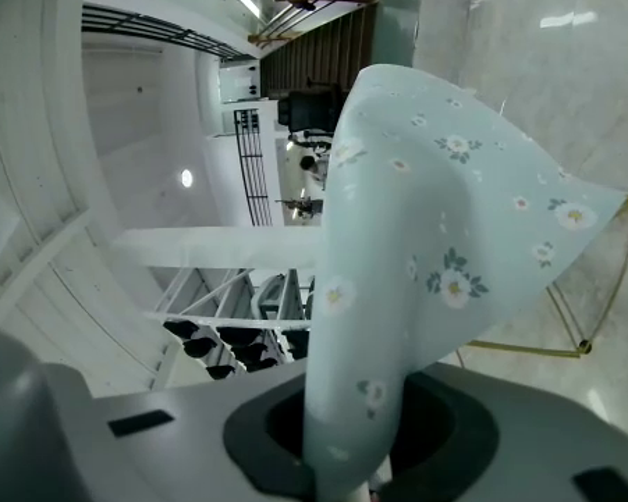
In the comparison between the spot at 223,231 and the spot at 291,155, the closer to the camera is the spot at 223,231.
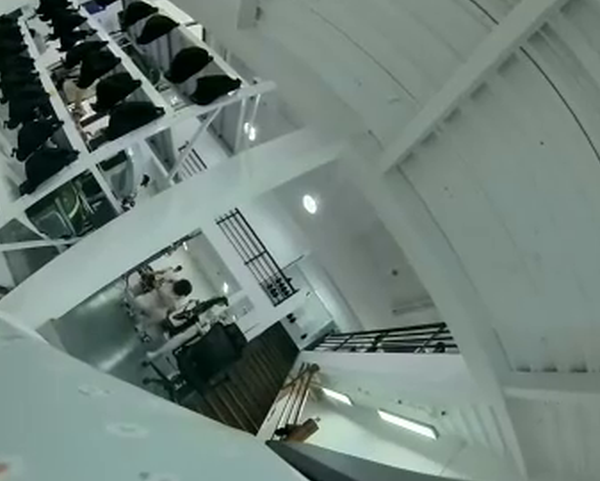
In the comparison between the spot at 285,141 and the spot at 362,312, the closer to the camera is the spot at 285,141.
